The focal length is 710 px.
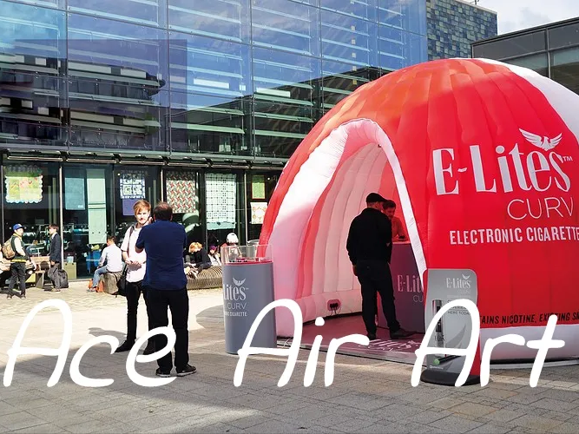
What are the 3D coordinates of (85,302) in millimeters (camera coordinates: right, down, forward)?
(-4659, 1953, 16033)

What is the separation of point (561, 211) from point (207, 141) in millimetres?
17255

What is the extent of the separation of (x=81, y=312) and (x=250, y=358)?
275 inches

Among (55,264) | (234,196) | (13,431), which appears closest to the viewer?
(13,431)

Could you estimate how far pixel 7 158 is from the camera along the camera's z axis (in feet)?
64.9

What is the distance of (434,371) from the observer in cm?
694

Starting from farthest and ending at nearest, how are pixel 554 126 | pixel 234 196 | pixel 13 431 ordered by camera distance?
pixel 234 196, pixel 554 126, pixel 13 431

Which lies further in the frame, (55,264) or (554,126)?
(55,264)

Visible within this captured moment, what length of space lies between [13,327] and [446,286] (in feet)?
27.3

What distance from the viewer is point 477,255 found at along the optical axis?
750 centimetres

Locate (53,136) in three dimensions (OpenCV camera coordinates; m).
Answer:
(-6.95, -2.36, 20.63)

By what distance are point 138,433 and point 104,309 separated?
31.7ft

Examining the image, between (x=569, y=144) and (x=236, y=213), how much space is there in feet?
57.4

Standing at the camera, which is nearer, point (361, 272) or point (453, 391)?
point (453, 391)

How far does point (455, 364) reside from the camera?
691 centimetres

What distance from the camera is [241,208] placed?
2490 cm

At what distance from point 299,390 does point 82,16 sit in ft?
58.2

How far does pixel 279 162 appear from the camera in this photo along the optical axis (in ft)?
83.9

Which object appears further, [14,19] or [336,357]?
[14,19]

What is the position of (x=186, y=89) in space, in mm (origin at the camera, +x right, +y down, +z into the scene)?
(-3417, -4205, 23305)

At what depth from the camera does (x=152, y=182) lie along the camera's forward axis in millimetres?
22605

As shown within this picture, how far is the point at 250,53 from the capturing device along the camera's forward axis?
82.2 ft

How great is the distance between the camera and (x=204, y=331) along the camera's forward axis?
11.1m
